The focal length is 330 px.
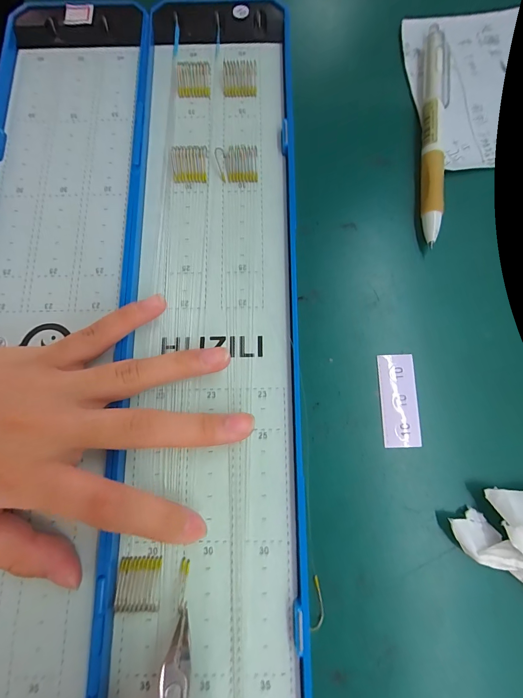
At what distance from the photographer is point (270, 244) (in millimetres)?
182

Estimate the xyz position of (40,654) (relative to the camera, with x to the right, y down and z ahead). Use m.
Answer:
(-0.096, 0.133, 0.144)

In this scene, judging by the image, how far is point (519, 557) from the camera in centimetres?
14.3

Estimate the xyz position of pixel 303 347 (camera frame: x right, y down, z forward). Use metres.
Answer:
(0.022, -0.001, 0.170)

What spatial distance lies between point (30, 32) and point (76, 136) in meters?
0.081

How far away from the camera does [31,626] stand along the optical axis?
0.146m

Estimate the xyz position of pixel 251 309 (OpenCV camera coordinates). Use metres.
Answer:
(-0.005, -0.021, 0.175)

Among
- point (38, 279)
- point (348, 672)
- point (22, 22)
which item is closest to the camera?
point (348, 672)

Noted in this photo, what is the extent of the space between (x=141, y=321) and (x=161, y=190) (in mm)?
83

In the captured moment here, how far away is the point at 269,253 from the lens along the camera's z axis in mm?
180

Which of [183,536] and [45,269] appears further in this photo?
[45,269]

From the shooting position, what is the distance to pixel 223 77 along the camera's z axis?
202 millimetres

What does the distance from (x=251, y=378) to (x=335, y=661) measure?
0.131m

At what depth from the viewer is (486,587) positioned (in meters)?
0.156

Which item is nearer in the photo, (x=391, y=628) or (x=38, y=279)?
(x=391, y=628)

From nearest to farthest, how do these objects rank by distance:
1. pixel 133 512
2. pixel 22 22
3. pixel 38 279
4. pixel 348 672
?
pixel 133 512 → pixel 348 672 → pixel 38 279 → pixel 22 22

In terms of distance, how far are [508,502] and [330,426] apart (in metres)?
0.082

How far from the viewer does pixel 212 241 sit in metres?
0.183

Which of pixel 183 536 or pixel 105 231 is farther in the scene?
pixel 105 231

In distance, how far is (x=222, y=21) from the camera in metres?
0.209

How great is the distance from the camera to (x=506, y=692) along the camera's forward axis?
0.146m

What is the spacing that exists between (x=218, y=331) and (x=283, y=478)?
79mm

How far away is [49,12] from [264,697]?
0.390m
